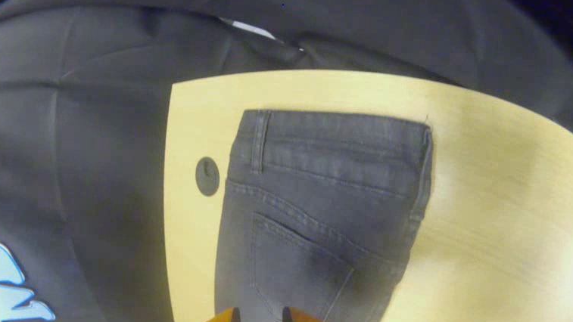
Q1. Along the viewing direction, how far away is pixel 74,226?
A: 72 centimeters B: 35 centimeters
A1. B: 35 centimeters

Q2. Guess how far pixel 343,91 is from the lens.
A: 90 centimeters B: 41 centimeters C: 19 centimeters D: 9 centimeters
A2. C: 19 centimeters

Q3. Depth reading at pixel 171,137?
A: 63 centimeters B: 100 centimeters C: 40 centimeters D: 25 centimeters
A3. C: 40 centimeters

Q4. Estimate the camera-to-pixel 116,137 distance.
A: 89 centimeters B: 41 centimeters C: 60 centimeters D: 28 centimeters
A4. B: 41 centimeters

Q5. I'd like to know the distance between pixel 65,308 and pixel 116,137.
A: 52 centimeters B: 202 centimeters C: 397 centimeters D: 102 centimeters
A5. A: 52 centimeters

